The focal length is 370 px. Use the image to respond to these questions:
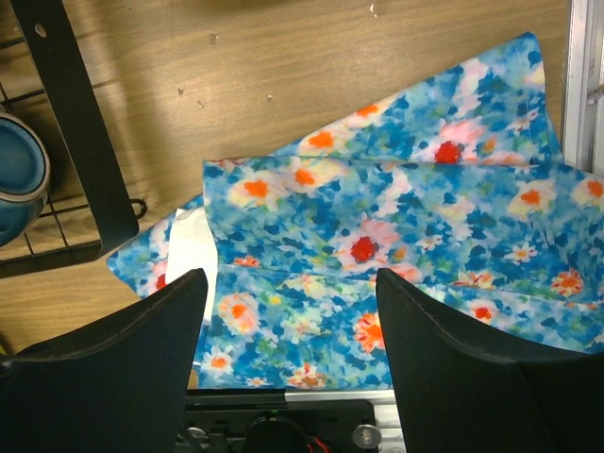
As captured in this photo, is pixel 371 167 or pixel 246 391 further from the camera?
pixel 246 391

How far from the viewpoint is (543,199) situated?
0.269 meters

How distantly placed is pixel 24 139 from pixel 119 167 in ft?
0.205

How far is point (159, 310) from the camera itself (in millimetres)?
101

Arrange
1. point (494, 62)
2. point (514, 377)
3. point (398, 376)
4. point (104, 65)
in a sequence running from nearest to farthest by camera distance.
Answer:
point (514, 377) → point (398, 376) → point (494, 62) → point (104, 65)

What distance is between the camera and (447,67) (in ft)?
0.859

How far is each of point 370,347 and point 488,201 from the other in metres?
0.153

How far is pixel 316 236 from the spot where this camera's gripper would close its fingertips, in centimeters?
13.4

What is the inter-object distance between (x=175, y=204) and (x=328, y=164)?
0.452 feet

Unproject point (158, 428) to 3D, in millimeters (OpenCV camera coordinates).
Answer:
(-39, 54, 99)

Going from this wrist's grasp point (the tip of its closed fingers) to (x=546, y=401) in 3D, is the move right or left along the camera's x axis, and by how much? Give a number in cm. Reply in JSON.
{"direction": "right", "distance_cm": 3.8}

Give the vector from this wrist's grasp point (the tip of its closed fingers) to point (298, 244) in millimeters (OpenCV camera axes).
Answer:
(2, -7, 140)

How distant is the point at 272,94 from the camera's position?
28.2 centimetres

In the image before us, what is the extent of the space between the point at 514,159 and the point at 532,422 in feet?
0.870

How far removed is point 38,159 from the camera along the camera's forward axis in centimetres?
26.3

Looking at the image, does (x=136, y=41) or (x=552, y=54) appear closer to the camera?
(x=552, y=54)

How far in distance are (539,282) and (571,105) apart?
5.37 inches

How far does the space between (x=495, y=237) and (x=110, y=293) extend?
1.135 feet

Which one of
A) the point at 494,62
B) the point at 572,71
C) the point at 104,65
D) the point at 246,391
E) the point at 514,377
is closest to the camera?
the point at 514,377

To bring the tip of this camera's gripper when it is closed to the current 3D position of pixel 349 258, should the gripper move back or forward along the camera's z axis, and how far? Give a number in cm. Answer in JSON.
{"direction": "forward", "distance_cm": 14.1}

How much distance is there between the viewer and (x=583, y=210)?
0.278m

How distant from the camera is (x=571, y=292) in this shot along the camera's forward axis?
0.288m

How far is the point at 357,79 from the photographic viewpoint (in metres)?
0.272

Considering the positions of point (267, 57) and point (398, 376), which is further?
point (267, 57)

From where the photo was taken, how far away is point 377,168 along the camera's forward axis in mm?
276

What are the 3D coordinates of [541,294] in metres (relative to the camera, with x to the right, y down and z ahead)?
(0.190, 0.053, 0.294)

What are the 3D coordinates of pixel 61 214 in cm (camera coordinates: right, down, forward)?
(-22.0, -1.3, 33.3)
